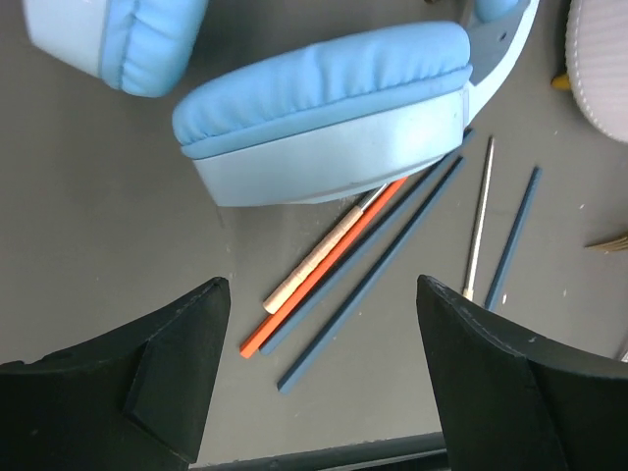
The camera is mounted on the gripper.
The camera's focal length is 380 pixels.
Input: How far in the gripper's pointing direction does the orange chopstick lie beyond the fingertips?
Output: about 2.6 cm
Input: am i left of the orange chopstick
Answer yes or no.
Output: no
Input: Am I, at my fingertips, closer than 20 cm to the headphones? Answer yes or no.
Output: yes
